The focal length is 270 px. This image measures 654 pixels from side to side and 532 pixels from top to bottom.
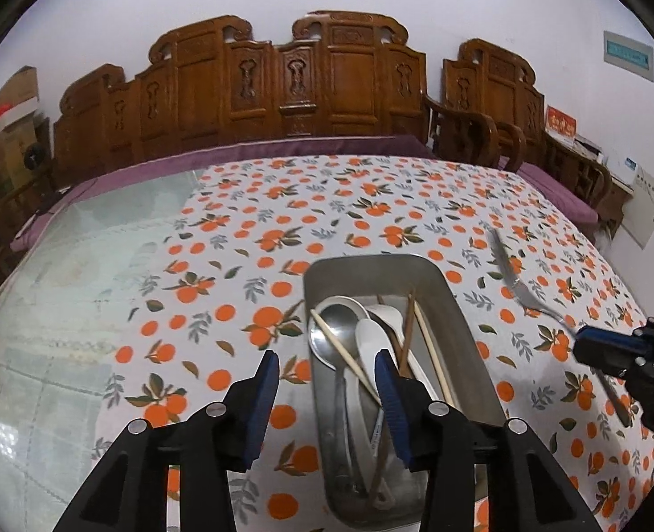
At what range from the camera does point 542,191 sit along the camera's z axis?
0.78m

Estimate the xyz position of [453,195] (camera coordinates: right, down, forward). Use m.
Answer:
(0.239, -0.138, 0.469)

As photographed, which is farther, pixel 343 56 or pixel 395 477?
pixel 343 56

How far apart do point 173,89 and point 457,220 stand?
1.32 meters

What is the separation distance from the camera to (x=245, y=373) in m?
0.21

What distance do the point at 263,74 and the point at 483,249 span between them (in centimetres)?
115.3

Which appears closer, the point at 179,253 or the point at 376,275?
the point at 376,275

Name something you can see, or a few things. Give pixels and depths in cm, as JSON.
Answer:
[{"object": "white tablecloth", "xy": [373, 199], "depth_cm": 43.6}, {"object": "fork", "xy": [520, 284], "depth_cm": 29.4}]

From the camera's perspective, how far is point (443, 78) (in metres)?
1.03

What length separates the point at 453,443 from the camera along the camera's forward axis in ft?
0.19

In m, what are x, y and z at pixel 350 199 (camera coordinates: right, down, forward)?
(0.037, -0.108, 0.431)

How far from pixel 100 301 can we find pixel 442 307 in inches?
15.98

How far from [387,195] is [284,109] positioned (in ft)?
2.90

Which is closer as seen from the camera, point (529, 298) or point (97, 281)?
point (529, 298)

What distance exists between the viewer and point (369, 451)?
0.14m

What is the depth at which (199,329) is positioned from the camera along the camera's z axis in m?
0.24

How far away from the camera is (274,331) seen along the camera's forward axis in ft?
0.80

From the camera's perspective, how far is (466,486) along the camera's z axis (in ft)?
0.14
